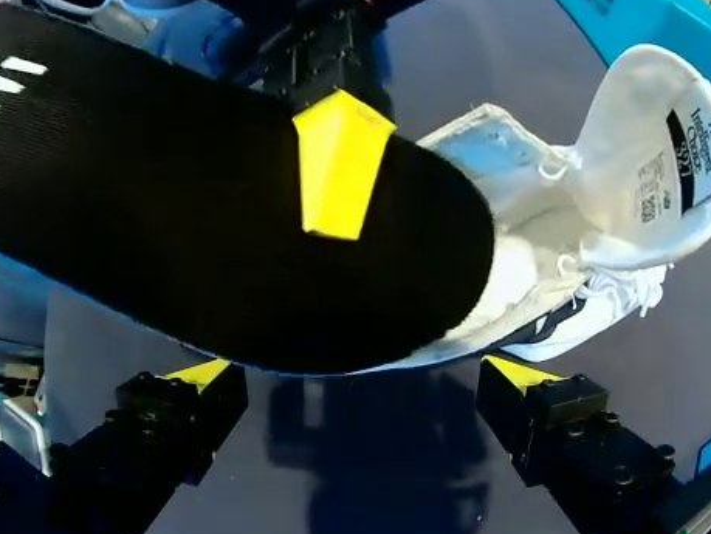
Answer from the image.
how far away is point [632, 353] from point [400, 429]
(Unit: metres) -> 0.184
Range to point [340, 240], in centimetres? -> 9.5
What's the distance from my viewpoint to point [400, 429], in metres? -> 0.182
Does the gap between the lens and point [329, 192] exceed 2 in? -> Yes
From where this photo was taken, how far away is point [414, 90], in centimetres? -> 25.1
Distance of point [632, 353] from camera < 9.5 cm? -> No
